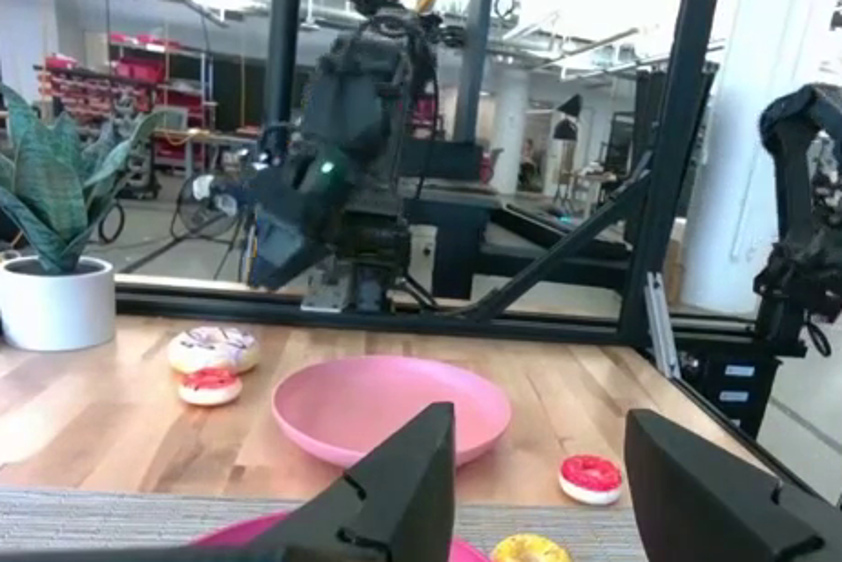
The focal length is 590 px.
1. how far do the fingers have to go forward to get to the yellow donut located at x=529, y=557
approximately 0.174 meters
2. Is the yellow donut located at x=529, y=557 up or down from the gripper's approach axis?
down
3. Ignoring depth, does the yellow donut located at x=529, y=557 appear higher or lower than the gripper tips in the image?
lower
